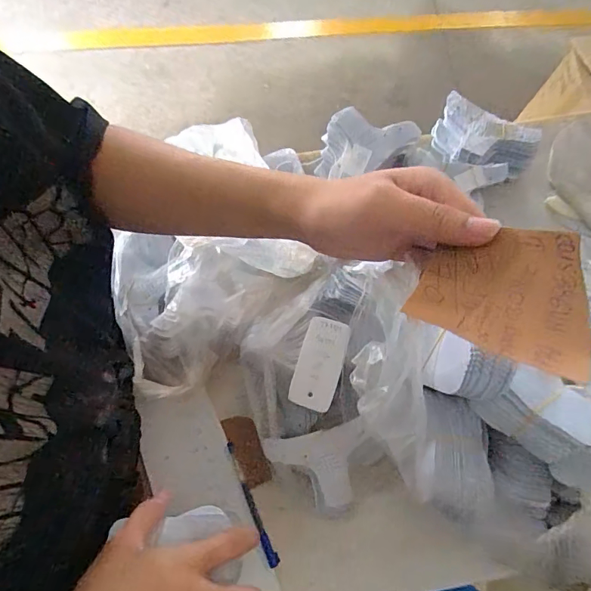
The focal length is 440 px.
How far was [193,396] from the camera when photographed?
0.55 meters

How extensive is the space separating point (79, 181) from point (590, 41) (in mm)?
1952

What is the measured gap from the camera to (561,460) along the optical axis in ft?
1.37

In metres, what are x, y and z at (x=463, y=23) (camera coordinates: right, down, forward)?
(0.750, -1.216, 1.985)

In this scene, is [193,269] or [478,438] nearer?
[478,438]

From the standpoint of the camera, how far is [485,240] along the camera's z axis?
0.24m

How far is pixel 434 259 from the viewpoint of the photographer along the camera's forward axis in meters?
0.25

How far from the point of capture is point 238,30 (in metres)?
2.08

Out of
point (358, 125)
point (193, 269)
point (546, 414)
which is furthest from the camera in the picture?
point (358, 125)

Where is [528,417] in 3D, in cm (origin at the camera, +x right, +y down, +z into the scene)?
(21.8, 11.4, 41.7)

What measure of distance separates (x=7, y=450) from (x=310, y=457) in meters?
0.31

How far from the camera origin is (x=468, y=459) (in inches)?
16.69

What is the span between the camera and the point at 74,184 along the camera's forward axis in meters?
0.32

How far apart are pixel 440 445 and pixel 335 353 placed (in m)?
0.15

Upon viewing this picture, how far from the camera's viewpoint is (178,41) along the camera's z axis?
210.6 cm

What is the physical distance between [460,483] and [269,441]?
8.18 inches

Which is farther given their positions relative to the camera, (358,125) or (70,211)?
(358,125)

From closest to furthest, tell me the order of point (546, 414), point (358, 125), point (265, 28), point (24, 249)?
point (24, 249) < point (546, 414) < point (358, 125) < point (265, 28)

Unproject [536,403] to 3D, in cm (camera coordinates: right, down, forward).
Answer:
(22.5, 10.1, 41.6)

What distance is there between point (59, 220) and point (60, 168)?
36mm

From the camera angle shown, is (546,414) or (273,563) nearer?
(546,414)

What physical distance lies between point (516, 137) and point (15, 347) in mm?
629

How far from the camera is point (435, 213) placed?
0.24 metres
